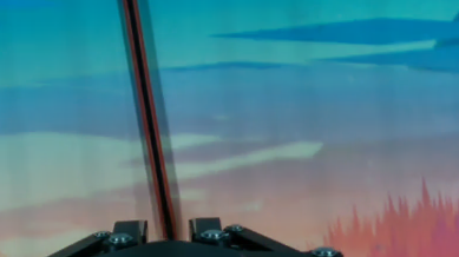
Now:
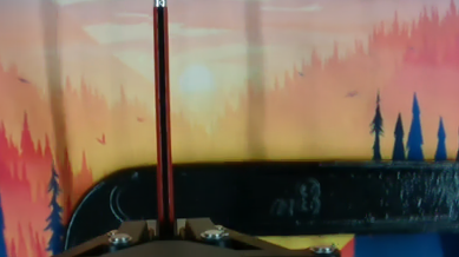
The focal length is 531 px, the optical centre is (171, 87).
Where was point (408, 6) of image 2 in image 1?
[371, 196]
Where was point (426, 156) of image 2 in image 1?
out of view
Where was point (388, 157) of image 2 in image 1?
out of view
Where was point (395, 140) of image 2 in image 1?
out of view
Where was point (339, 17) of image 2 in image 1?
[286, 213]
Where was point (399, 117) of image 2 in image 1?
out of view
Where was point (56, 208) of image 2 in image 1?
out of view
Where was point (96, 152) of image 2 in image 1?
out of view
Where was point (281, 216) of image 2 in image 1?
out of view
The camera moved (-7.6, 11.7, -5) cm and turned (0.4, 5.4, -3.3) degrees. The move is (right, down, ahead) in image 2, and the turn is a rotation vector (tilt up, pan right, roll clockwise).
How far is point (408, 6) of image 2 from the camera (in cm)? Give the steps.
Match in image 1: (371, 196)
Lens distortion: small
With the camera's turn undone = (371, 196) rotated by (-0.4, -5.4, 3.3) degrees = (309, 206)
Disparity in y = 206 - 6 = 200 px
Pixels from centre = 206 - 87 = 119 px
Depth = (focal length · move down - pixels from centre · move ahead) / disparity = (531 · 11.7 - 119 · (-5)) / 200 = (6212.7 - (-595)) / 200 = 6807.7 / 200 = 34.0 cm
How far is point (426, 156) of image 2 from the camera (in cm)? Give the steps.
Match in image 1: out of view, so can't triangulate
Estimated depth ≈ 34.8 cm
